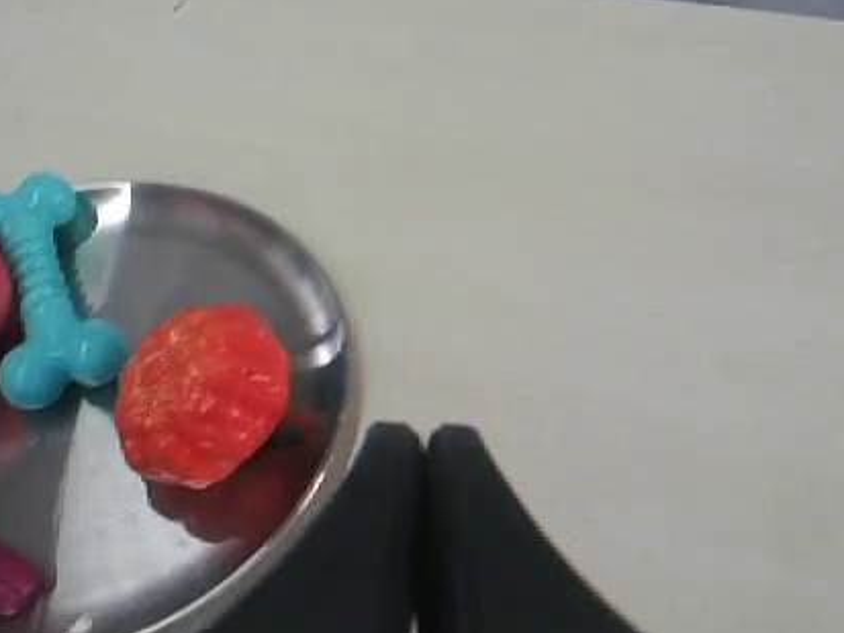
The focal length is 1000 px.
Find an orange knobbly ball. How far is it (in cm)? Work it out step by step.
Location: (201, 393)
Endpoints: (130, 465), (269, 326)
Size in the image = √((269 − 130)² + (465 − 326)²) = 197 px
Real size ≈ 8.1 cm
Distance = focal length × real size ÷ size in the image = 1000 × 8.1 ÷ 197 = 41.1 cm
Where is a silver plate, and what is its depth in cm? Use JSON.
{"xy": [242, 235], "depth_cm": 53.1}
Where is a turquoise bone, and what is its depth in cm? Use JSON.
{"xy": [50, 286], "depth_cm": 49.8}
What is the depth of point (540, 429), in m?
0.47
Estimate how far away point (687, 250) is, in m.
0.53
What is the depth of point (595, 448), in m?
0.46
